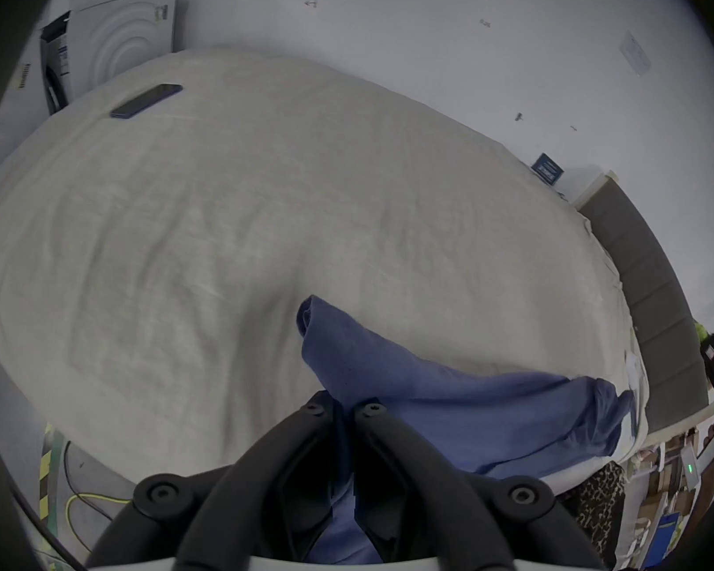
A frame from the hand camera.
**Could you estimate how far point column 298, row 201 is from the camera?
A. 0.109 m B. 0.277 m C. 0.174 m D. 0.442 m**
B

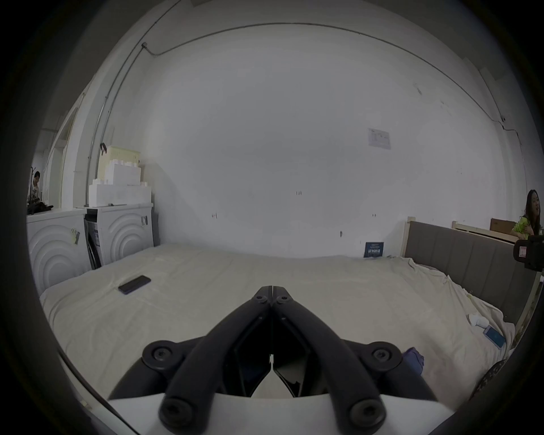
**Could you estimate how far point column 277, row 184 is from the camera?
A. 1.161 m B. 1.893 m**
A

